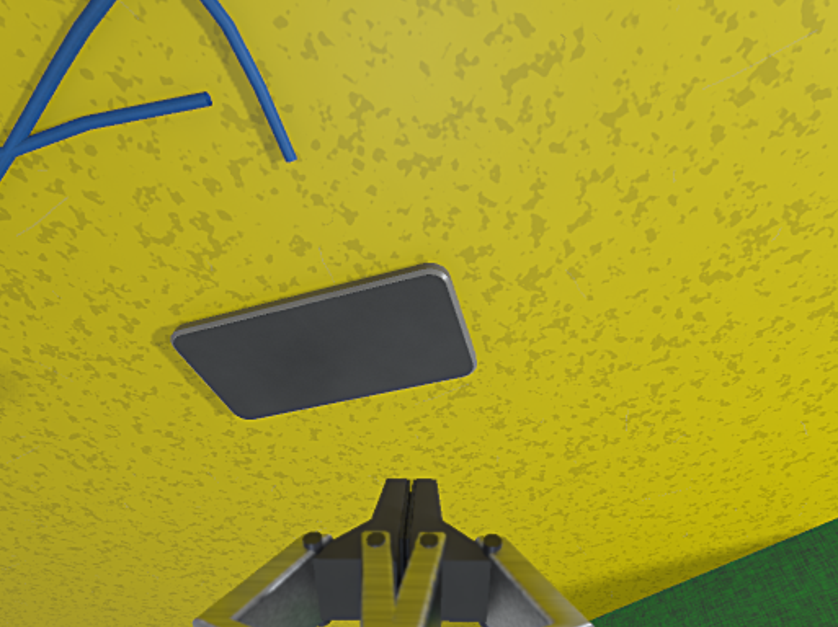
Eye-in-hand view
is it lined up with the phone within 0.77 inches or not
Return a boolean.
false
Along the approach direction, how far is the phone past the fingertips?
~4.3 inches
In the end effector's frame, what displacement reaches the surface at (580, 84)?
2.2 inches right; 4.7 inches up; 3.2 inches forward
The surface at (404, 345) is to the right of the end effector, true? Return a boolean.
false
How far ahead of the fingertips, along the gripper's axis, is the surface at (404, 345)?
~4.4 inches
